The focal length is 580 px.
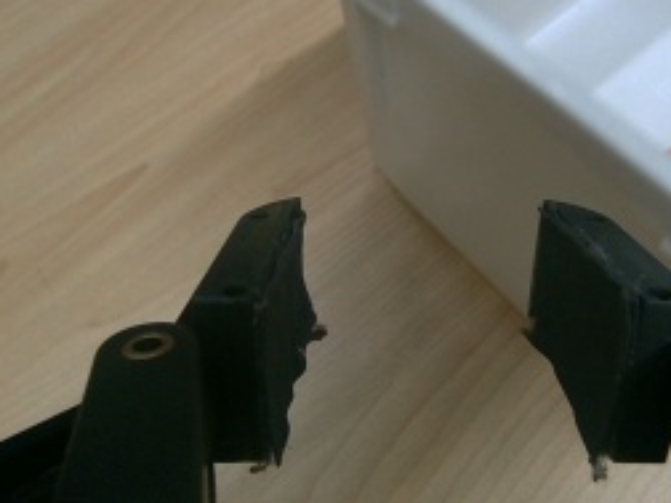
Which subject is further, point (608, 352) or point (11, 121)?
point (11, 121)

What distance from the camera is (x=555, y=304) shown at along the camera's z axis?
9.4cm

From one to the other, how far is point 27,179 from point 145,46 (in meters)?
0.087

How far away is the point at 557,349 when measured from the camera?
0.094 meters

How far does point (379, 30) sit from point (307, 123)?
117 mm

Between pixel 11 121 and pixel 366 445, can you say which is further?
pixel 11 121

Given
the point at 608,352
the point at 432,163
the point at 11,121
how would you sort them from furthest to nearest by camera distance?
the point at 11,121 > the point at 432,163 > the point at 608,352

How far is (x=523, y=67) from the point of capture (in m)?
0.102

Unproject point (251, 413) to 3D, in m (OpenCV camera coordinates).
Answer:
(-0.011, 0.022, 0.080)

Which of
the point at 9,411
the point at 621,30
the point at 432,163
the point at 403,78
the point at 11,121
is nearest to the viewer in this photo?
the point at 403,78

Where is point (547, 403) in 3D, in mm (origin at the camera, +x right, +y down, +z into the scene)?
(74, 53, 201)

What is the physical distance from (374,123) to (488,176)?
2.31 inches

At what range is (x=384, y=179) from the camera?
24.5 centimetres

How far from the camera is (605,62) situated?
0.251 m

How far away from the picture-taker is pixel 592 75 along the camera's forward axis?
250 millimetres

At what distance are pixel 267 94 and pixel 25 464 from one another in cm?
22.5

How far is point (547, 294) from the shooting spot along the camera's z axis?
0.097m

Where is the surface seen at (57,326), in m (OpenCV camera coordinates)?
(-0.111, 0.030, 0.239)

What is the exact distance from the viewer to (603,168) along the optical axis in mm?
98

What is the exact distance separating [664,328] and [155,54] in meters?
0.278

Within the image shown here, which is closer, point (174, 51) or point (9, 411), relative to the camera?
point (9, 411)

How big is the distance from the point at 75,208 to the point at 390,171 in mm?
141

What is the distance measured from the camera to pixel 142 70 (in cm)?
28.8
